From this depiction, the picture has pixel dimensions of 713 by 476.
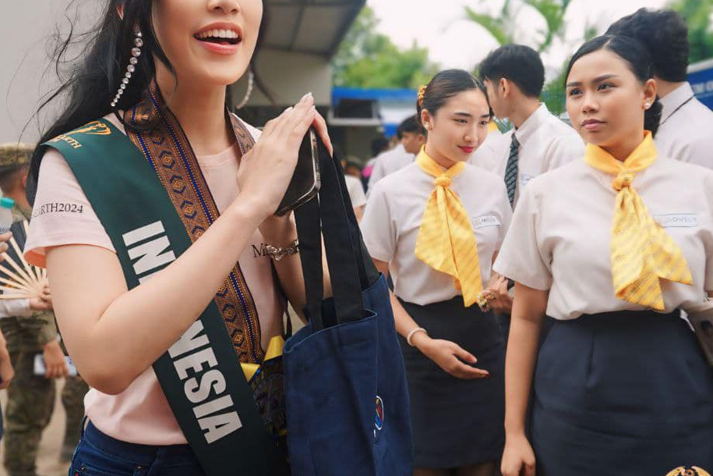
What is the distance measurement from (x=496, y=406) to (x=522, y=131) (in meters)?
1.42

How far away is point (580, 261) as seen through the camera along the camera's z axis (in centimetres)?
175

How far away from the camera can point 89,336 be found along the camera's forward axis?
0.92 metres

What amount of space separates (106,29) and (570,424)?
159cm

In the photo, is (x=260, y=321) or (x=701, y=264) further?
(x=701, y=264)

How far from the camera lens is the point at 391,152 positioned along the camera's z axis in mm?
6356

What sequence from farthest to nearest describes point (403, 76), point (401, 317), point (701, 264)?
point (403, 76) > point (401, 317) > point (701, 264)

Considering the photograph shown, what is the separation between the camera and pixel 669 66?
247cm

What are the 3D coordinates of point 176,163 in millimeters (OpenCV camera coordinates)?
(-345, -144, 1165)

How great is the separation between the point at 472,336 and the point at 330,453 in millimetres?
1597

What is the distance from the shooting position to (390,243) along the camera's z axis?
2.66 meters

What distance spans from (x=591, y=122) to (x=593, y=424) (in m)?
0.90

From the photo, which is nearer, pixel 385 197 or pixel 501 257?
pixel 501 257

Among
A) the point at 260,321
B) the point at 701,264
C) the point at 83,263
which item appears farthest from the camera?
the point at 701,264

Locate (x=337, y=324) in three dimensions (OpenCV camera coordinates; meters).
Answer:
(-0.03, 0.15, 1.07)

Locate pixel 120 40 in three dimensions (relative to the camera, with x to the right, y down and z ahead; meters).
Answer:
(-0.46, -0.39, 1.18)

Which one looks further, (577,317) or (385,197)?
(385,197)

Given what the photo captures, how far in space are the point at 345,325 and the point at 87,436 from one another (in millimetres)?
582

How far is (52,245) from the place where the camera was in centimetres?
97

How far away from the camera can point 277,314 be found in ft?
4.21

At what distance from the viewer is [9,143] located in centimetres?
386

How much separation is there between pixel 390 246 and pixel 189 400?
1.66 m

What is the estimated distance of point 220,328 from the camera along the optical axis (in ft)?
3.60
